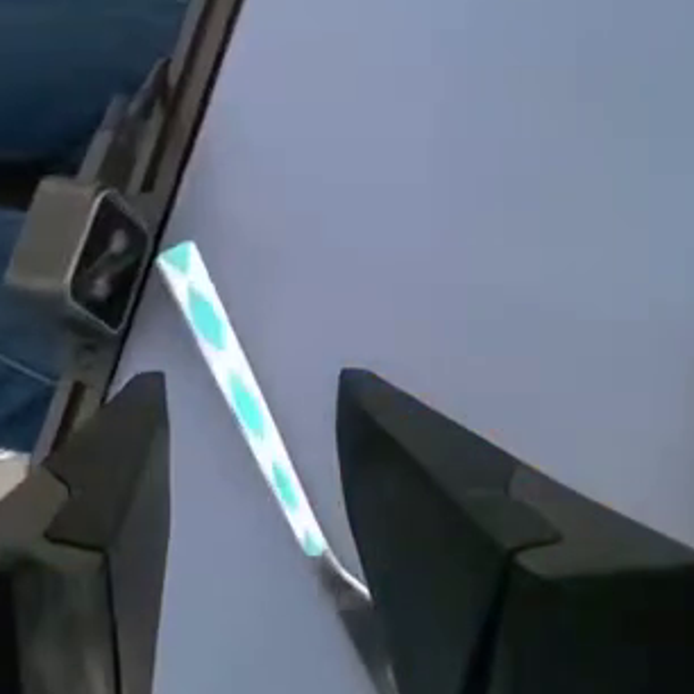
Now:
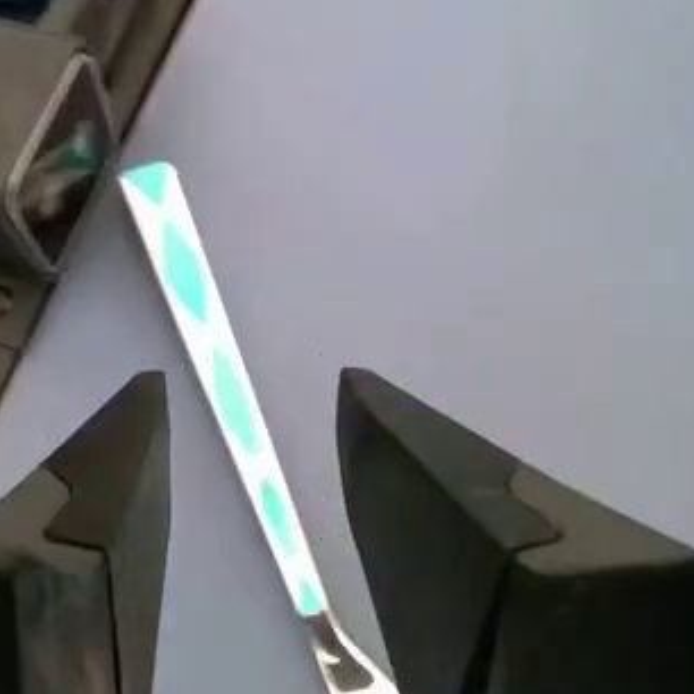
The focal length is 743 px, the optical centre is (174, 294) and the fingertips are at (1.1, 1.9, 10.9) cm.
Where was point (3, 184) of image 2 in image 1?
[61, 287]
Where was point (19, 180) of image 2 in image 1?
[70, 282]
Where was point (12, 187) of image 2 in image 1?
[67, 287]
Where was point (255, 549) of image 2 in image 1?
[271, 509]
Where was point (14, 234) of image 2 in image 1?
[80, 316]
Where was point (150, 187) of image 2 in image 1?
[179, 261]
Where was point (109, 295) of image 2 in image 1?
[159, 343]
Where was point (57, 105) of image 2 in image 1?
[89, 229]
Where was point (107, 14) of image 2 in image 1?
[137, 141]
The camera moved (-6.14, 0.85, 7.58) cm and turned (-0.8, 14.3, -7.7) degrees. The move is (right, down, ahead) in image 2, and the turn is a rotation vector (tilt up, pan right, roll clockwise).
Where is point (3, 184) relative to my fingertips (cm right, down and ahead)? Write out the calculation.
Match in image 1: (61, 287)
Lens distortion: small
Without the rotation = (61, 287) rotated by (0.8, -14.3, 7.7) degrees = (-137, 246)
Parallax in x = -137 − 3 = -140 px
Pixels from centre = -137 − 174 = -311 px
Depth = (focal length × move right − pixels from centre × move ahead) / parallax = (743 × (-6.14) − (-311) × 7.58) / (-140) = (-4562.02 − (-2357.38)) / (-140) = -2204.64 / (-140) = 15.7 cm
Right of the camera = (x − centre x) × depth / focal length = (3 − 174) × 15.7 / 743 = -3.6 cm
Down from the camera = (y − centre y) × depth / focal length = (184 − 294) × 15.7 / 743 = -2.3 cm
Offset = (right, down, depth) − fingertips = (-3.6, -2.3, 15.7) − (1.1, 1.9, 10.9) = (-4.7, -4.2, 4.8) cm
Would the fingertips close on that exact spot? no
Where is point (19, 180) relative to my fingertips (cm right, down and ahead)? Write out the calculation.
Match in image 1: (70, 282)
Lens distortion: small
Without the rotation = (70, 282) rotated by (0.8, -14.3, 7.7) degrees = (-126, 243)
Parallax in x = -126 − 19 = -145 px
Pixels from centre = -126 − 174 = -300 px
Depth = (focal length × move right − pixels from centre × move ahead) / parallax = (743 × (-6.14) − (-300) × 7.58) / (-145) = (-4562.02 − (-2274)) / (-145) = -2288.02 / (-145) = 15.8 cm
Right of the camera = (x − centre x) × depth / focal length = (19 − 174) × 15.8 / 743 = -3.3 cm
Down from the camera = (y − centre y) × depth / focal length = (180 − 294) × 15.8 / 743 = -2.4 cm
Offset = (right, down, depth) − fingertips = (-3.3, -2.4, 15.8) − (1.1, 1.9, 10.9) = (-4.4, -4.3, 4.9) cm
Would the fingertips close on that exact spot? no
